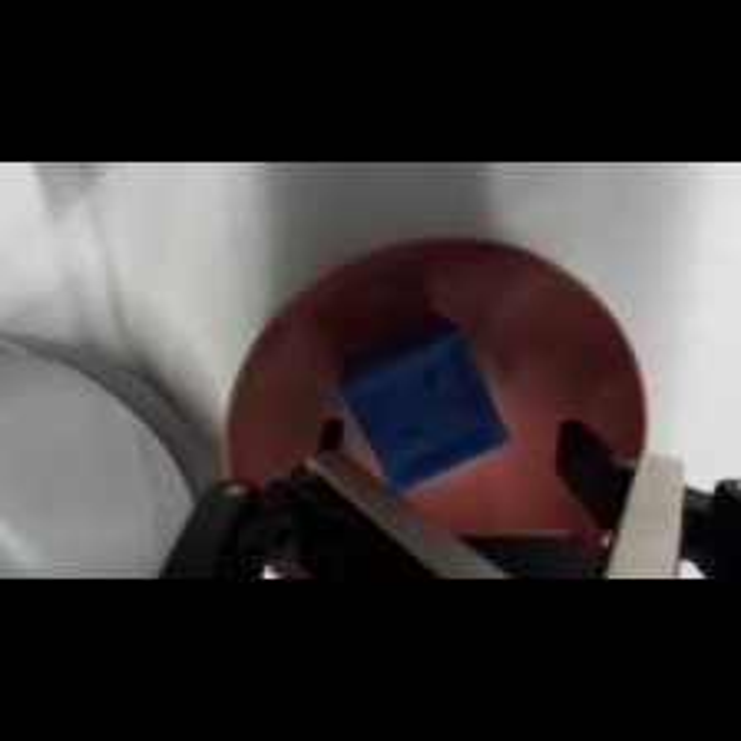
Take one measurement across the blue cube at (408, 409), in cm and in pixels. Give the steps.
Actual span ≈ 5.4 cm
Edge pixels: (364, 432), (477, 376)
Span in the image = √((477 - 364)² + (432 - 376)²) = 126 px
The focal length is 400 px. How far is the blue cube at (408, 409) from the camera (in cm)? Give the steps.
Depth = focal length × actual span / span in the image = 400 × 5.4 / 126 = 17.1 cm
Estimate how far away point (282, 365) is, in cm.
17.4
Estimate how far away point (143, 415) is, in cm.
15.5
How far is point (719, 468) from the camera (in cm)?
24.5
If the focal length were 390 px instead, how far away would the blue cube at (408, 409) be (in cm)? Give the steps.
Depth = focal length × actual span / span in the image = 390 × 5.4 / 126 = 16.7 cm
